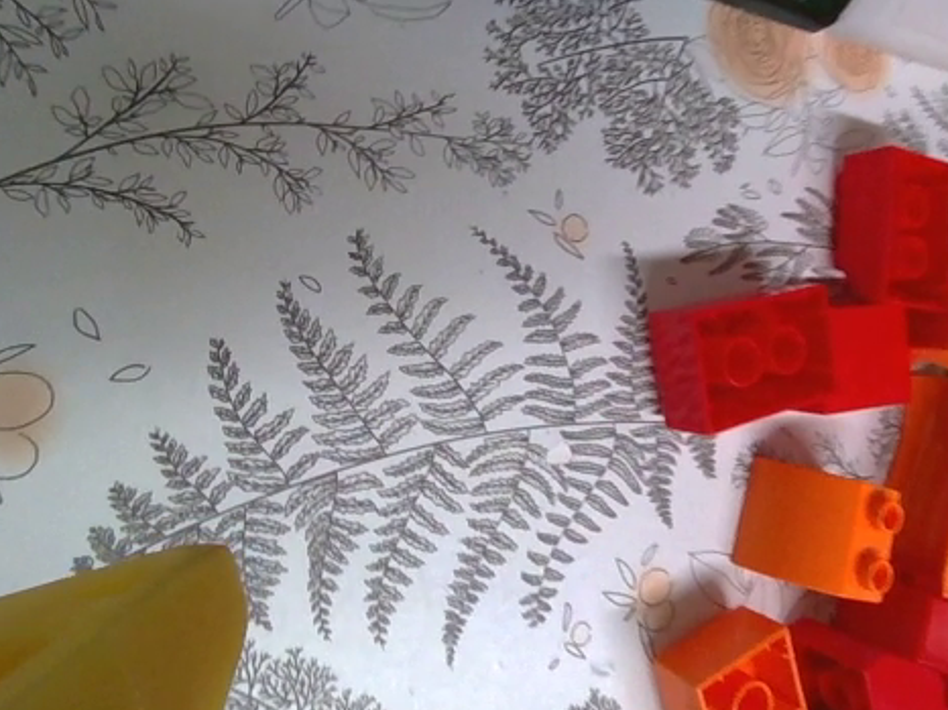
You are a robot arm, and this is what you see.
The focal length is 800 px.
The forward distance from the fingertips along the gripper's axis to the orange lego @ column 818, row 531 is 9.7 centimeters.
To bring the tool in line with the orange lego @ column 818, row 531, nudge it right.
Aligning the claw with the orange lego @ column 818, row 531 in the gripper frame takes 6.0 centimeters to the right and 8.4 centimeters down.
